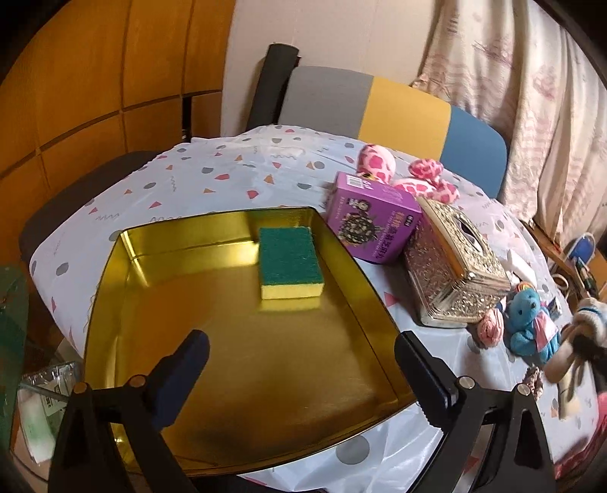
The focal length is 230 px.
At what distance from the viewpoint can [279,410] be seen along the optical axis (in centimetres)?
17.9

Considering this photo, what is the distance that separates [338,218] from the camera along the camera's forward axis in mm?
298

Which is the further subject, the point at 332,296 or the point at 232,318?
the point at 332,296

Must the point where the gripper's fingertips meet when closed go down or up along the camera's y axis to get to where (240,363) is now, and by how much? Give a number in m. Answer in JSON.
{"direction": "down", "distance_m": 0.061}

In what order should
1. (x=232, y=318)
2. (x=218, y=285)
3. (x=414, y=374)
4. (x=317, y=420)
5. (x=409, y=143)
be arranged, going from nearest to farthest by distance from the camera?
(x=414, y=374) → (x=317, y=420) → (x=232, y=318) → (x=218, y=285) → (x=409, y=143)

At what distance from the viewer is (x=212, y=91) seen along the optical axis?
1.018m

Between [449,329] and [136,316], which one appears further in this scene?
[449,329]

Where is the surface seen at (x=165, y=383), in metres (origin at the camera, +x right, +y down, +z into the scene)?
(-0.048, 0.042, 0.064)

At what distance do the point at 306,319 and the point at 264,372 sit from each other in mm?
76

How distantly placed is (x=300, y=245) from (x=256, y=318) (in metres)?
0.108

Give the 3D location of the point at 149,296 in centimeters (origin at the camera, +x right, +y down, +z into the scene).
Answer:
(-18.5, 3.9, 23.9)

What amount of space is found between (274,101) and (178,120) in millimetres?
499

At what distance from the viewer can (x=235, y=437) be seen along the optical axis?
0.154m

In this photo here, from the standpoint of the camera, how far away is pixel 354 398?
193mm

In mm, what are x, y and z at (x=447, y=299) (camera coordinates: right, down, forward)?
(166, 39, 226)

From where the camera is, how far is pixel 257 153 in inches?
22.26

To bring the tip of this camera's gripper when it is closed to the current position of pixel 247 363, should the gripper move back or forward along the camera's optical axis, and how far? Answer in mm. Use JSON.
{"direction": "forward", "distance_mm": 76}

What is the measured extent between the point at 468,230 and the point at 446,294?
116 millimetres

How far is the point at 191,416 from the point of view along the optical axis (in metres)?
0.159

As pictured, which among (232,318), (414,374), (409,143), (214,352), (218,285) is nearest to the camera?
(414,374)

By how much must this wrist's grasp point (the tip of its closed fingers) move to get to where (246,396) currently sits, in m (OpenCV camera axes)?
(-0.050, 0.085, 0.053)

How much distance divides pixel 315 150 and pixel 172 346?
63.4 cm

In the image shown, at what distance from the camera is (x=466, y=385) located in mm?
61

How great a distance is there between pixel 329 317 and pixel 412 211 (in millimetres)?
171

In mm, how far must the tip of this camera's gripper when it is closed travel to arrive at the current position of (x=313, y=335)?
116

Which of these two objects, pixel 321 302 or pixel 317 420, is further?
pixel 321 302

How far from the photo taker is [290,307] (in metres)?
0.260
